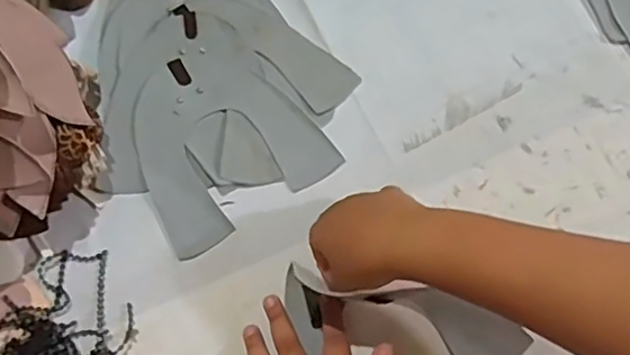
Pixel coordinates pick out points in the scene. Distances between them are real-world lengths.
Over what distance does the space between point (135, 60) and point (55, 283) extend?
20.5 cm

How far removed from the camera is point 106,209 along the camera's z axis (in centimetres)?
52.3

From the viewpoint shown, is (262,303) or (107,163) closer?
(262,303)

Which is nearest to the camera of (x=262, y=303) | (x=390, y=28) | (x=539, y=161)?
(x=262, y=303)

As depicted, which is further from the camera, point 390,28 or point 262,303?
point 390,28

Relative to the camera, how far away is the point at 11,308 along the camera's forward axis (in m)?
0.48

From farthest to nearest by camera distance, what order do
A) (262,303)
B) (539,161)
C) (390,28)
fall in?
(390,28)
(539,161)
(262,303)

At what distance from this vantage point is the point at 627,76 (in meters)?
0.55

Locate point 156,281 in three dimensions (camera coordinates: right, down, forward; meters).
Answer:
(-0.124, 0.081, 0.496)

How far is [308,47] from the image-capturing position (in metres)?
0.58

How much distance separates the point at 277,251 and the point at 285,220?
0.088ft

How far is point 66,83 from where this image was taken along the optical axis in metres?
0.50

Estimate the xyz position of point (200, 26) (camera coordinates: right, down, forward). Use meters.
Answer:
(-0.104, -0.137, 0.576)

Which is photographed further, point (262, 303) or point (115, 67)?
point (115, 67)

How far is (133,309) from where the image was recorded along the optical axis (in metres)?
0.49

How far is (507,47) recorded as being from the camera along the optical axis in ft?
1.89

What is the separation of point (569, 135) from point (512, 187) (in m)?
0.07

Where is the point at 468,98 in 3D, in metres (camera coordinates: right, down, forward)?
(0.134, -0.069, 0.553)

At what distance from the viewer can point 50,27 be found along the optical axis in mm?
501

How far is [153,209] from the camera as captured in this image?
520mm

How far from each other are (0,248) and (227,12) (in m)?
0.28

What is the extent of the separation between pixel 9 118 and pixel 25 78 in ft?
0.14

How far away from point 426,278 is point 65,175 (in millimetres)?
283
